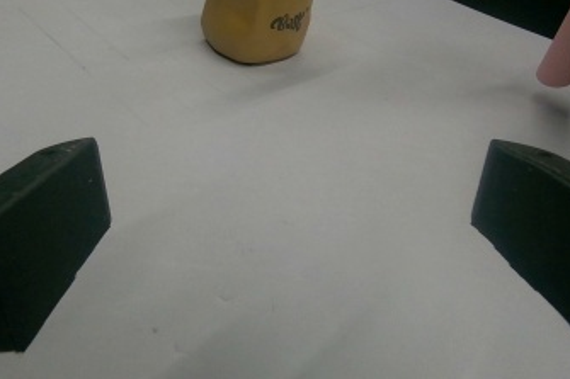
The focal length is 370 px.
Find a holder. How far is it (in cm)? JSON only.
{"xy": [257, 14], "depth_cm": 25.2}
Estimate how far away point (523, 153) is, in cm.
7.8
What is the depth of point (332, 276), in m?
0.158
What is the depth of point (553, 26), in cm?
50.2
